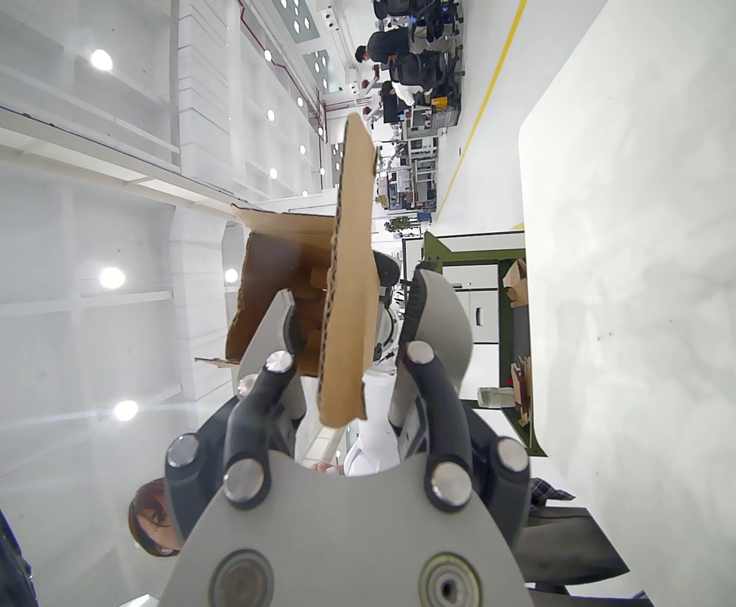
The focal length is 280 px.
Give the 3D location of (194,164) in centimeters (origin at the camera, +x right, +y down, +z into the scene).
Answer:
(-242.6, -176.7, 375.4)

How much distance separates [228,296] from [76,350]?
6.918 ft

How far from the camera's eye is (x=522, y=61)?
142.4cm

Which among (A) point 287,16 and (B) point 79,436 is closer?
(B) point 79,436

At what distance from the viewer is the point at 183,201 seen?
385.2cm

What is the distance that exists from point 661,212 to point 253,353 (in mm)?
328

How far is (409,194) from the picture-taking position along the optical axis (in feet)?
13.921

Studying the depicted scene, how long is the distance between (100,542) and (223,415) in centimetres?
468.7

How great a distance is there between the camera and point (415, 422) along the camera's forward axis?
0.078 m

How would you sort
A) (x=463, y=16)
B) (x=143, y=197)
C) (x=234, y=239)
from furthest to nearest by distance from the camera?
(x=234, y=239), (x=143, y=197), (x=463, y=16)

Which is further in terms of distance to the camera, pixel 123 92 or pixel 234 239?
pixel 234 239

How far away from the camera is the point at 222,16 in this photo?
4.130 metres

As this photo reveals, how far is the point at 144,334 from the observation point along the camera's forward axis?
3400 millimetres

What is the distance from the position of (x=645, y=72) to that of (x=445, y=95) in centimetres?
304.9

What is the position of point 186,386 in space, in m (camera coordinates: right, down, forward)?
(-2.558, 1.394, 3.791)

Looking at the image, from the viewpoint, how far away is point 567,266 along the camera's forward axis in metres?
0.364

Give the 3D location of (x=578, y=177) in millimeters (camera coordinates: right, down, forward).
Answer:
(264, -138, 323)

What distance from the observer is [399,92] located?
2.536 meters

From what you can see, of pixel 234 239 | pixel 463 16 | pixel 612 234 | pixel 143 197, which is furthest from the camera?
pixel 234 239

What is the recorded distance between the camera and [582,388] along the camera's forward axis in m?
0.345

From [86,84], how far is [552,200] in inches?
191.64

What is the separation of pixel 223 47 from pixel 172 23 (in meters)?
0.766

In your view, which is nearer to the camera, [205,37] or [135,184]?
[135,184]
